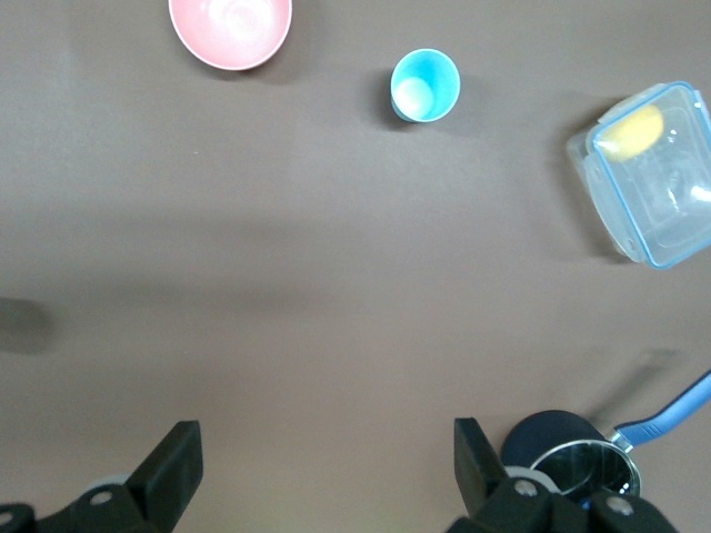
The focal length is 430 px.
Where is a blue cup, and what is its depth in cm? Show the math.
Location: (426, 83)
Edge pixels: (426, 49), (426, 121)
Size in the image = 121 - 49 = 72 px
Actual size ≈ 8.3 cm
Depth = focal length · actual size / size in the image = 430 · 8.3 / 72 = 49.6 cm
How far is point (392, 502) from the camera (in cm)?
67.2
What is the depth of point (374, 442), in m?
0.650
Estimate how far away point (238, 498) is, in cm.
65.8
